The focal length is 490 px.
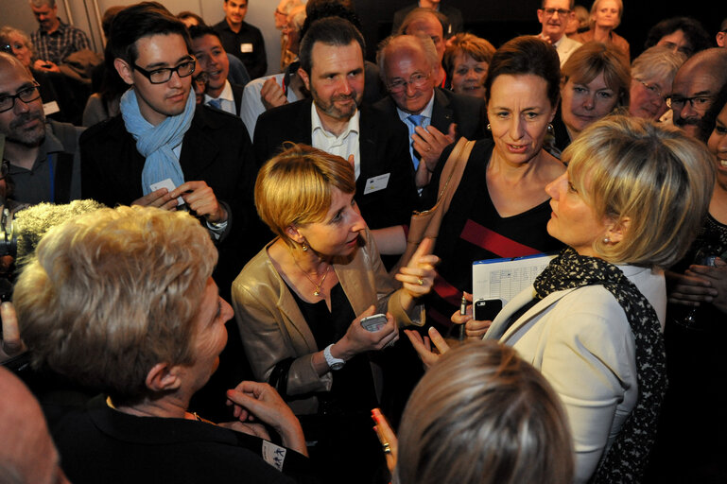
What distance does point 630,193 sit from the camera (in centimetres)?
131

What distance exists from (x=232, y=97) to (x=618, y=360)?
13.0 ft

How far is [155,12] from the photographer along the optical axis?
2486 mm

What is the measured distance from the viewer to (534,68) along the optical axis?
211 centimetres

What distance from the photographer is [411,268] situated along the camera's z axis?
2035 millimetres

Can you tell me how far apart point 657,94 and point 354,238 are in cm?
275

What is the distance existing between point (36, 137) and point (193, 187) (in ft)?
3.12

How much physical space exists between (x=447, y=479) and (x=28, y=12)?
1020 cm

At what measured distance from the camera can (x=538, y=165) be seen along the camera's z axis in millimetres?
2254

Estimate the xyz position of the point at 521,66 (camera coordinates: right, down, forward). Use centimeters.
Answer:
(67, -75, 211)

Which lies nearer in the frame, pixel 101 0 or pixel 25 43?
pixel 25 43

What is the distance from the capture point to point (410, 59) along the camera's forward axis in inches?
136

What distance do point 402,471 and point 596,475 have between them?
90 cm

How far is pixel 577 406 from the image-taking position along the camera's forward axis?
122cm

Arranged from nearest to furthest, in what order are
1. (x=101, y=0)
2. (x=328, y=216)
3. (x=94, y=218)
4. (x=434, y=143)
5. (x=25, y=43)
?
(x=94, y=218), (x=328, y=216), (x=434, y=143), (x=25, y=43), (x=101, y=0)

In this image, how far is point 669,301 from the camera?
206cm

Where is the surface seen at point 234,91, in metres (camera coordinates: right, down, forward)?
(-1.18, -1.38, 4.54)

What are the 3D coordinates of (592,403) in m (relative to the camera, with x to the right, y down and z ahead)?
(0.56, 0.39, 1.21)

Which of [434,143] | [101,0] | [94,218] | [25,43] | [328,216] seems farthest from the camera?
[101,0]

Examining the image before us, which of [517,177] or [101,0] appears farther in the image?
[101,0]

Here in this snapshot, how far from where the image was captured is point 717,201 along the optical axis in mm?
2029

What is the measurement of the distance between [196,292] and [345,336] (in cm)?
85
